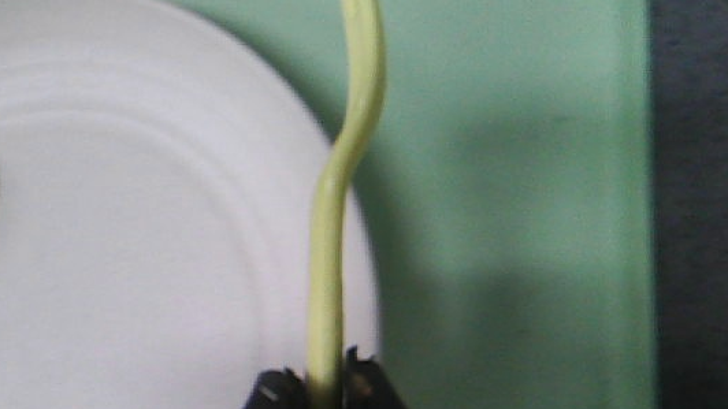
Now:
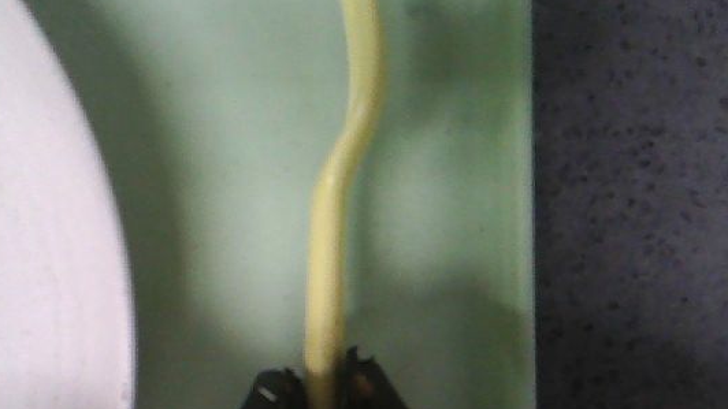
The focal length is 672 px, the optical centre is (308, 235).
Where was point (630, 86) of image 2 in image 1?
[724, 169]
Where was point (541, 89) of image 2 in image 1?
[655, 170]
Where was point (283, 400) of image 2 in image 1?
on the gripper
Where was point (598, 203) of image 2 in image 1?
[703, 252]
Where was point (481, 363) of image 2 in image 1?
[614, 367]
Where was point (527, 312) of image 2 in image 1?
[650, 330]
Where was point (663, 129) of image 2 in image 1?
out of view
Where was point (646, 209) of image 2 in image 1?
out of view
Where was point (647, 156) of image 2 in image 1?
out of view
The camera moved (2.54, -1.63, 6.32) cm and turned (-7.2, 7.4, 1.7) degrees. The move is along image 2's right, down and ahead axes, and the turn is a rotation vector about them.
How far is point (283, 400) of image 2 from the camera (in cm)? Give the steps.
In image 1: it moves with the camera, so can't triangulate
Depth by eye ~ 10.0 cm
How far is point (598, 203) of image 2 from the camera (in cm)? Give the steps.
In image 1: (703, 252)
Lens distortion: small
With the camera's turn undone = (703, 252) rotated by (7.2, -7.4, -1.7) degrees = (595, 159)
Shift in y = 159 - 203 = -44 px
Pixels from centre = 159 - 235 = -76 px
Depth = (focal length * move down - pixels from centre * move ahead) / shift = (672 * (-1.63) - (-76) * 6.32) / (-44) = (-1095.36 - (-480.32)) / (-44) = -615.04 / (-44) = 14.0 cm
